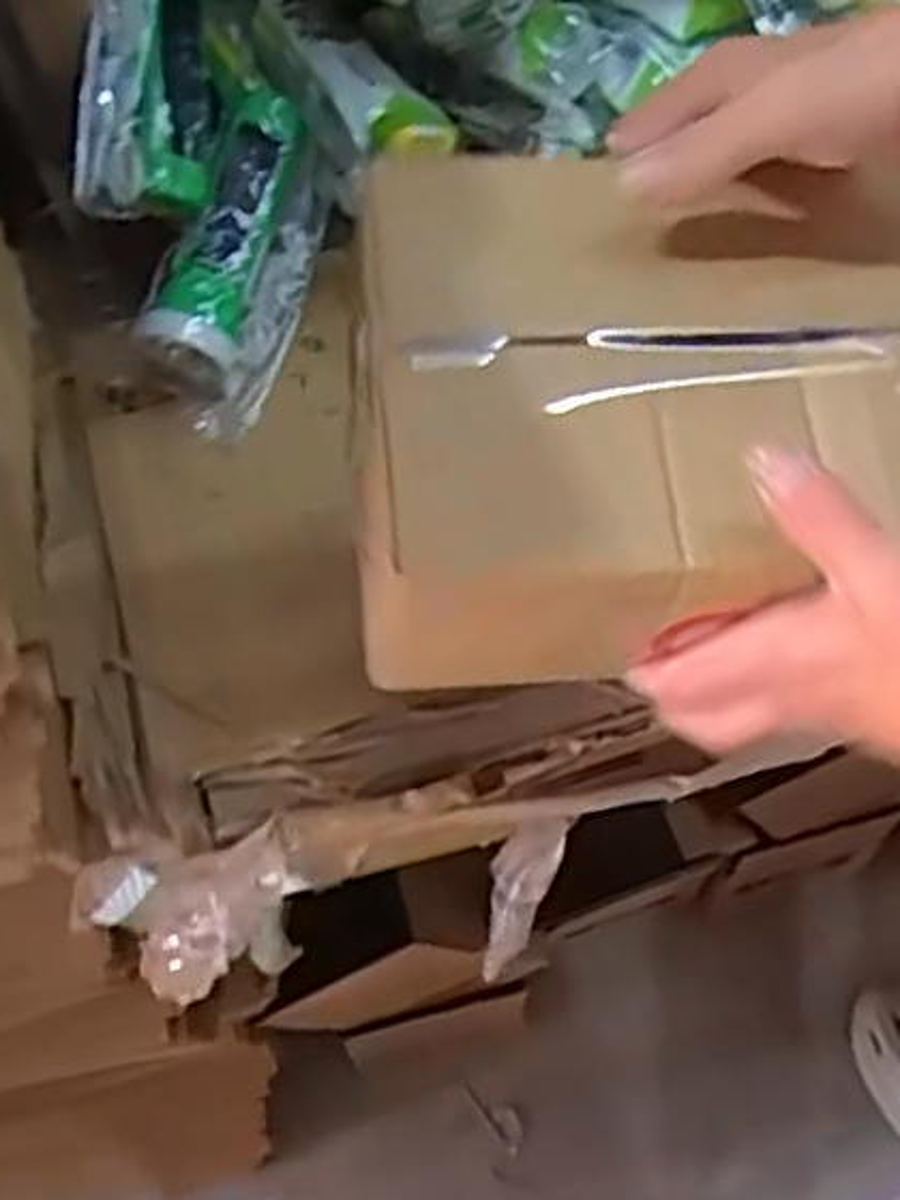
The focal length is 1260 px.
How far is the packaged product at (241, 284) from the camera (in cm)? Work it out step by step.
Edges: (304, 123), (183, 400)
Real span ≈ 17.0 cm
Span in pixels = √((304 - 183)² + (400 - 123)²) = 302 px
Distance = focal length · real span / span in pixels = 1260 · 17.0 / 302 = 70.9 cm
